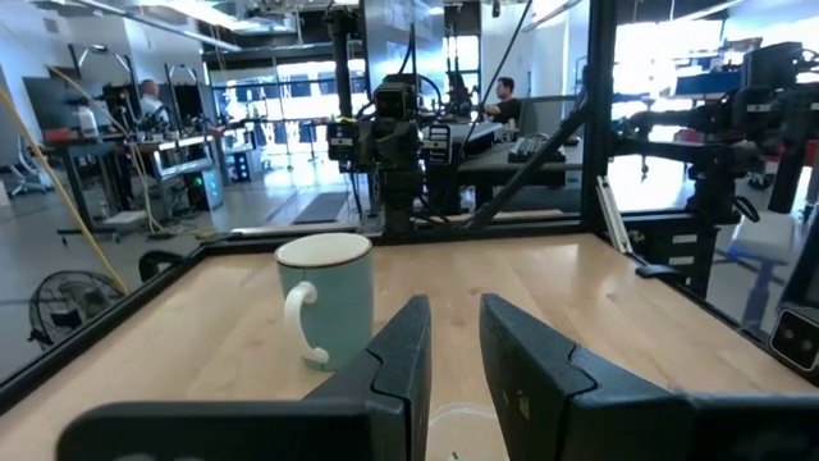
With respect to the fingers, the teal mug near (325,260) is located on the left.
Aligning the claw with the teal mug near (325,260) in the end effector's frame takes 90 mm left and 94 mm down.
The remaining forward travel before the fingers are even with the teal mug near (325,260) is 248 mm.
